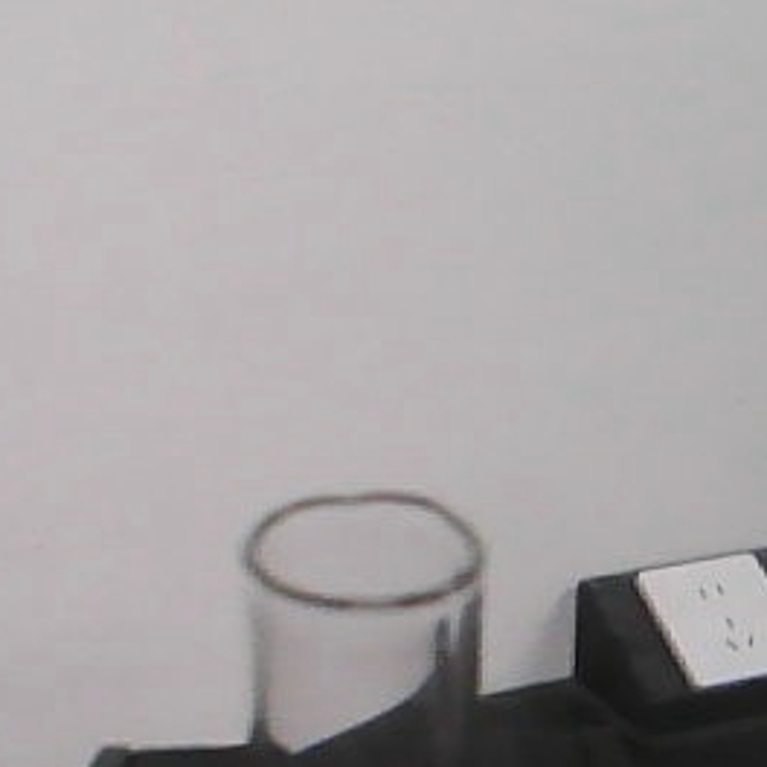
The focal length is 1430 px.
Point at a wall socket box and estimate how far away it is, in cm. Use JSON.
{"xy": [692, 643], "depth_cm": 86.1}
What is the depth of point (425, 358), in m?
0.807
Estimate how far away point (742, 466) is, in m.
0.913
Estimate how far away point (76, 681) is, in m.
0.789
